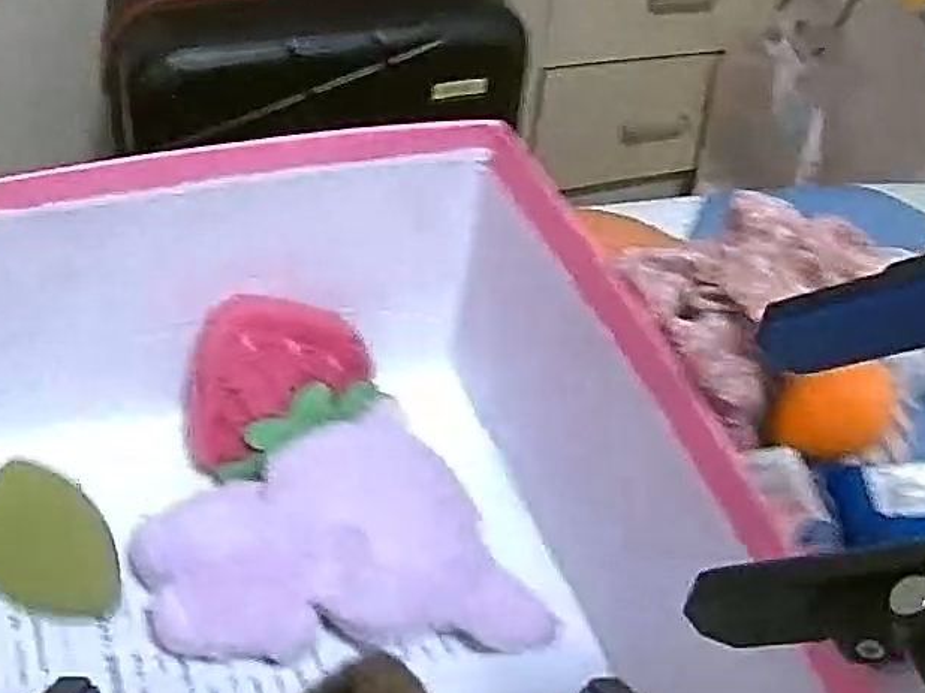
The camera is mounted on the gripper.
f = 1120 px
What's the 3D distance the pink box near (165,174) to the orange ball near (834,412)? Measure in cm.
It's about 24.7 centimeters.

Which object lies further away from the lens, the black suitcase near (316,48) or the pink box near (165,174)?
The black suitcase is the farther one.

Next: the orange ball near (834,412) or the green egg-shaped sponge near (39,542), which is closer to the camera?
That's the green egg-shaped sponge.

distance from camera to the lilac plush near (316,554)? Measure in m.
Looks like 0.319 meters.

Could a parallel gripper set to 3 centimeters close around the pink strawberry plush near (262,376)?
no

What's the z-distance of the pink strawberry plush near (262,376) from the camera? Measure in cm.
I'd estimate 35.0 centimeters.

